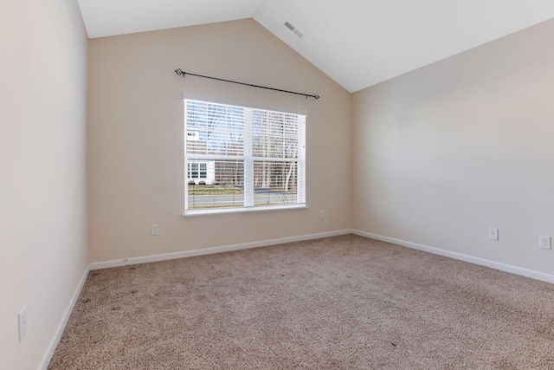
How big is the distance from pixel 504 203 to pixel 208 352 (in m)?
3.21

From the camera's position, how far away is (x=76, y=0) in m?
2.30

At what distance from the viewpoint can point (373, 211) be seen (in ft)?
14.5

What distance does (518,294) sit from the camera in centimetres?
231

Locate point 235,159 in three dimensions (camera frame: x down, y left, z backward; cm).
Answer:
(-37, 58, -380)

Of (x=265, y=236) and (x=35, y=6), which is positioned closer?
(x=35, y=6)

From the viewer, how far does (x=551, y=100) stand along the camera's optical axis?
2.55 metres

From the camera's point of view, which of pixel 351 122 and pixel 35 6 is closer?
pixel 35 6

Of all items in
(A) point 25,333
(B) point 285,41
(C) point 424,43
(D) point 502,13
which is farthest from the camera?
(B) point 285,41

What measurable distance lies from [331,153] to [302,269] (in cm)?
226

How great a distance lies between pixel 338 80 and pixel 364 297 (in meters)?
3.53

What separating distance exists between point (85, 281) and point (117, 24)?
261 centimetres

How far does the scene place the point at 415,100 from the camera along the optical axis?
373 centimetres

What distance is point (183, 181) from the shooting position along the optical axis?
3.39 m

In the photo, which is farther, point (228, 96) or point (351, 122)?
point (351, 122)

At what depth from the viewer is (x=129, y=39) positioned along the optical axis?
10.1 ft

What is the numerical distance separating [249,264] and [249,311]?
1.09m

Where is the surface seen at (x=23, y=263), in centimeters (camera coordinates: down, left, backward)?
(35, 113, -121)

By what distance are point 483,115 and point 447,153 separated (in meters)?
0.55

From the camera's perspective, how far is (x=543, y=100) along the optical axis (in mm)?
2604

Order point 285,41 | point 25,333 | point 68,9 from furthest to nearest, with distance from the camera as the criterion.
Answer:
1. point 285,41
2. point 68,9
3. point 25,333

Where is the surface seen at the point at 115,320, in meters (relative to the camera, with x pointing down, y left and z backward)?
(0.95, 1.13, -1.89)

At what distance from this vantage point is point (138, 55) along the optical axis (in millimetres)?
3139
